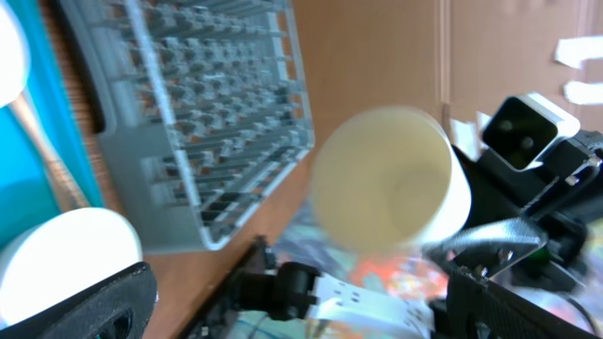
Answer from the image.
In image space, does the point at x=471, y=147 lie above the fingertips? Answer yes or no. yes
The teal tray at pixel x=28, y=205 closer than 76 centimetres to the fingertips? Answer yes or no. yes
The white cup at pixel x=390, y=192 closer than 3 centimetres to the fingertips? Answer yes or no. no
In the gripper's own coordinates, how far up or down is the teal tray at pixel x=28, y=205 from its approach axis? 7.9 centimetres down
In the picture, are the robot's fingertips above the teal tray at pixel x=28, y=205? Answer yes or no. no
